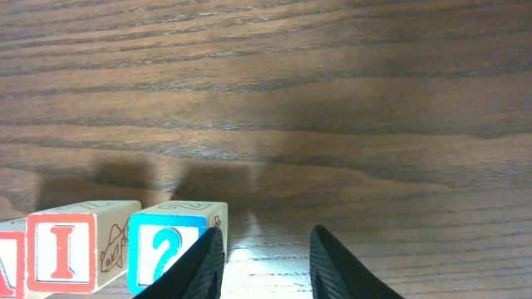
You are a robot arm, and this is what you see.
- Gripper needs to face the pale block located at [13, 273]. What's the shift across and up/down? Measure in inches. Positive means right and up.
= [-3.8, -0.6]
